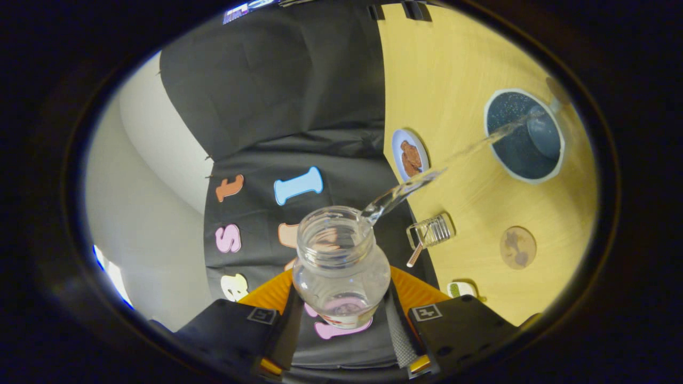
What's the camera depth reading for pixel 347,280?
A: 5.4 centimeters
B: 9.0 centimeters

B

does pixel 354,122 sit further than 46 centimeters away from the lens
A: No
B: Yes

B

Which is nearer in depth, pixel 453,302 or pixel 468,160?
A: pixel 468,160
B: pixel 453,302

B

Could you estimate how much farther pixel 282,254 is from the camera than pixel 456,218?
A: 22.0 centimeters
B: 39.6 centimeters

B

